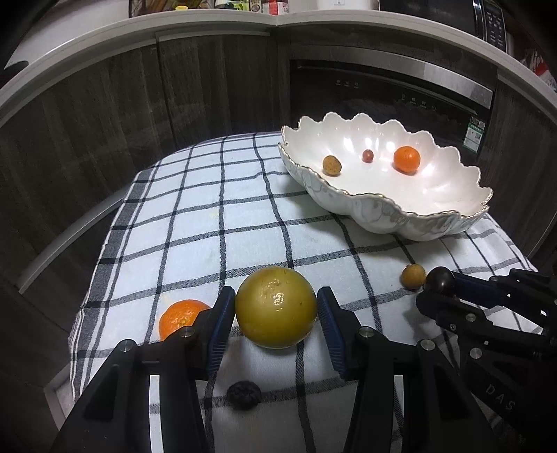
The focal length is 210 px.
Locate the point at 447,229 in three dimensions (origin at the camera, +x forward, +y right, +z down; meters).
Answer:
(0.141, 0.149, -0.007)

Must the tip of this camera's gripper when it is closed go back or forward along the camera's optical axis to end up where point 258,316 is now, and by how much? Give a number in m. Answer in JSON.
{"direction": "back", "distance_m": 0.030}

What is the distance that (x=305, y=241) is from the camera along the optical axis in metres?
0.207

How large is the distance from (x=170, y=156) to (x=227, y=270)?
0.313 metres

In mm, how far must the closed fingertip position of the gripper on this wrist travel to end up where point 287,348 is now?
44

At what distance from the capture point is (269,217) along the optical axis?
233 millimetres

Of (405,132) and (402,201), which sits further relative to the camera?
(405,132)

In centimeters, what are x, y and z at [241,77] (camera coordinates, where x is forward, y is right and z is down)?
(48.2, -9.6, -45.8)

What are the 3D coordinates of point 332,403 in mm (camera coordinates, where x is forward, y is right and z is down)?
(103, 37, 107)

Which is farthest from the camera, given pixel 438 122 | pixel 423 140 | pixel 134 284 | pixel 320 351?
pixel 438 122

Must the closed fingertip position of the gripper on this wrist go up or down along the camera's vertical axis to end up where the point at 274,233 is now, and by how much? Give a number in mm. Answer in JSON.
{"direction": "up", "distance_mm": 38}

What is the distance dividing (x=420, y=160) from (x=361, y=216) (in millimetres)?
238

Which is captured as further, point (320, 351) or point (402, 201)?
point (402, 201)

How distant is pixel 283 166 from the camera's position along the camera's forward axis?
31.3 cm

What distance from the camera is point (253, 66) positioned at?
486mm

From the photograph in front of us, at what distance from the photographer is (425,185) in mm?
261

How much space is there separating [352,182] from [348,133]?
11.9 centimetres

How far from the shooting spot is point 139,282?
172mm

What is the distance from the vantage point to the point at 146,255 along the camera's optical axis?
19.4 centimetres

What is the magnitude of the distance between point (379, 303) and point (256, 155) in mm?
294

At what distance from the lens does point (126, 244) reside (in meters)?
0.205

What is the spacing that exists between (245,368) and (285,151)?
0.199m

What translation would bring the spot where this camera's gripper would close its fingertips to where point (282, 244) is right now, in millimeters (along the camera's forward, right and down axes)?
(76, 7, -28)

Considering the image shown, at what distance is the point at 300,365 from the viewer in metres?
0.125

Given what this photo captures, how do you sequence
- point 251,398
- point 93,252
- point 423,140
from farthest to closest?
point 93,252 → point 423,140 → point 251,398
